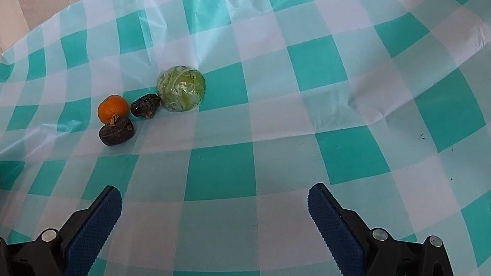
Q1. In the camera's frame, what displacement brings the orange at (115, 104) to where the green fruit at (180, 84) is? Give left/right, up/down and forward/back. In cm, please. Positive means right and down and forward.
A1. (+8.7, -2.0, -1.5)

Q2. Is the green fruit at (180, 84) narrow enough for the robot's fingers, which open to 2 cm?
A2. No.

Q3. The dark fruit at (145, 106) needs to end up where the green fruit at (180, 84) is; how far left/right, up/down and forward/back should it go by the camera's axes? In cm, please. Positive means right and down and forward.
A3. (+4.3, -2.3, -0.8)

